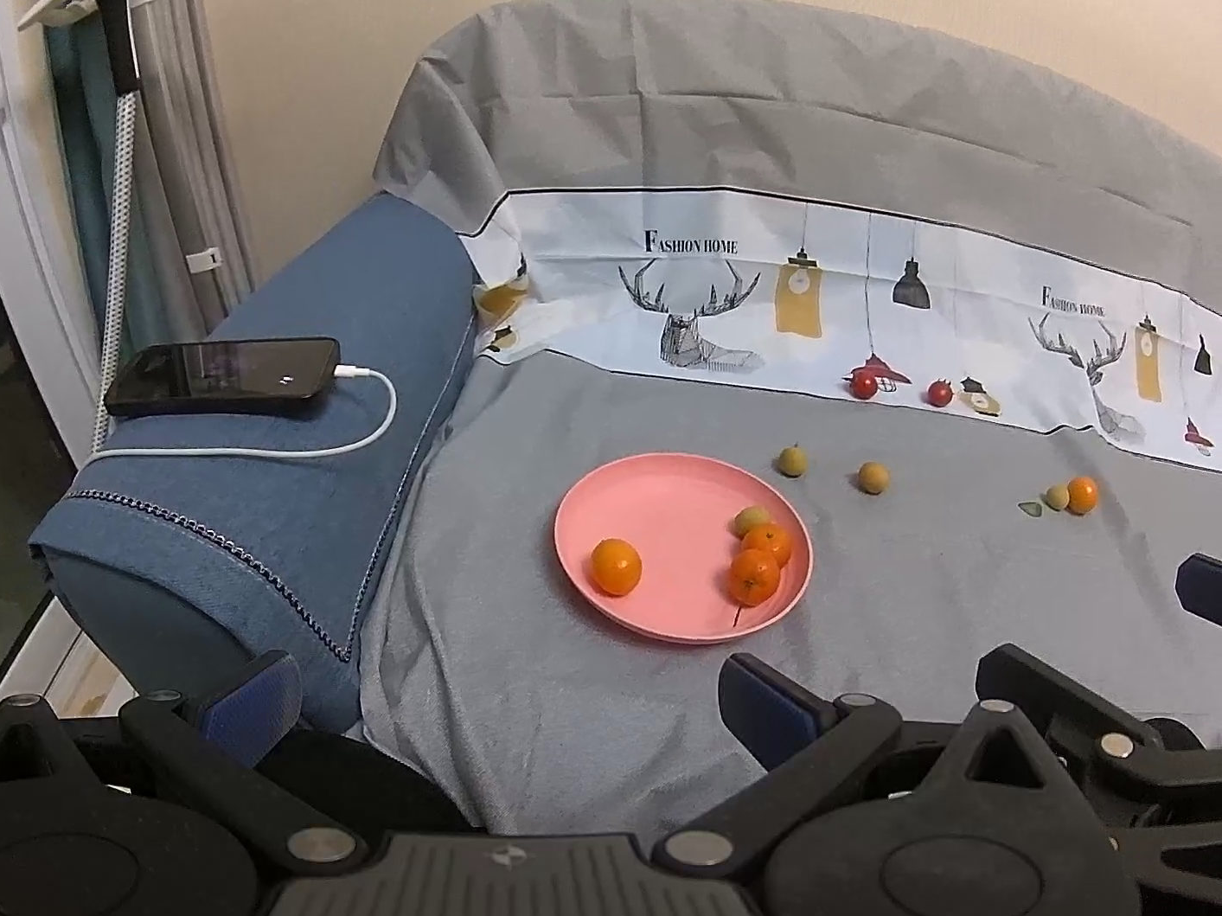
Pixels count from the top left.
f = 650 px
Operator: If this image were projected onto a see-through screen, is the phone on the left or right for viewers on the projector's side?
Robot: left
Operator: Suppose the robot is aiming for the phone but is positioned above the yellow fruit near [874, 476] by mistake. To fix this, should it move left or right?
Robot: left
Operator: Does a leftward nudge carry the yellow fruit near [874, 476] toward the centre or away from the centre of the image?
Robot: toward the centre
